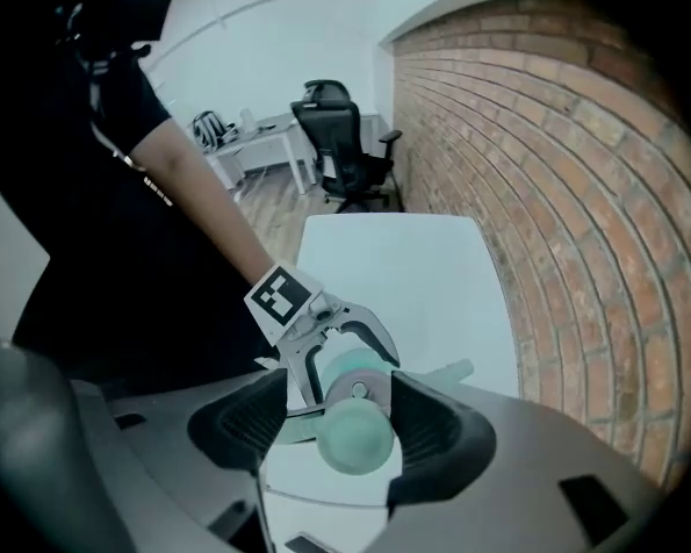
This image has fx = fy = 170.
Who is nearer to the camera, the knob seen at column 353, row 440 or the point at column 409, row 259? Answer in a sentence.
The knob seen at column 353, row 440 is closer.
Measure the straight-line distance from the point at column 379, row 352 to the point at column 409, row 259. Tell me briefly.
12.7 inches or so.
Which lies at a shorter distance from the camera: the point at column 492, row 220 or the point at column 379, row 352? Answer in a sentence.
It's the point at column 379, row 352.
